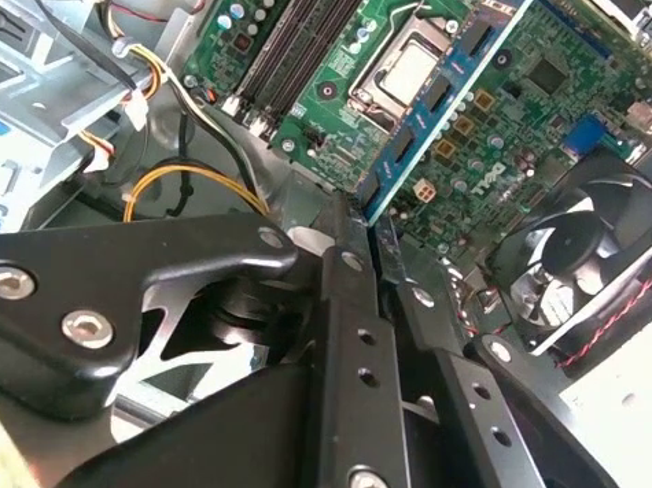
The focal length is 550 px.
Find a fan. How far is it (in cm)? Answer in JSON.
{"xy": [575, 258], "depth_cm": 26.6}
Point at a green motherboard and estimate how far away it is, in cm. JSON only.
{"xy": [568, 70], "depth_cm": 32.6}
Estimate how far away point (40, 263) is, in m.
0.08
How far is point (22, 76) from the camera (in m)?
0.24
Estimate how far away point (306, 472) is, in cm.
6.9
